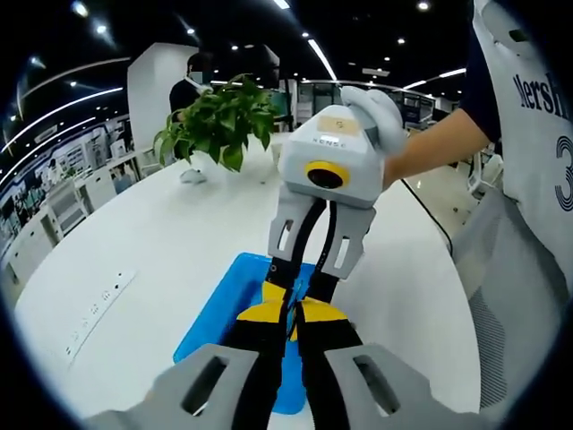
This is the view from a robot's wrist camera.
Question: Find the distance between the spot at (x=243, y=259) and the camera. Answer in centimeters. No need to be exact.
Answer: I'd say 23 cm.

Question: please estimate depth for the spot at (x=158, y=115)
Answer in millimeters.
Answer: Around 2258 mm.

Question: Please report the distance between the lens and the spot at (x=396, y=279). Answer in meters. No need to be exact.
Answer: The spot at (x=396, y=279) sits about 0.24 m away.

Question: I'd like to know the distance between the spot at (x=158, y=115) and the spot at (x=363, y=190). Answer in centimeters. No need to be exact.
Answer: Best guess: 353 cm.

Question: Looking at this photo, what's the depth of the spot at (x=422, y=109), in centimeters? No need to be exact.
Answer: 406 cm, roughly.

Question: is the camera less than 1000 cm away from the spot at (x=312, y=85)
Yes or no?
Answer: Yes.

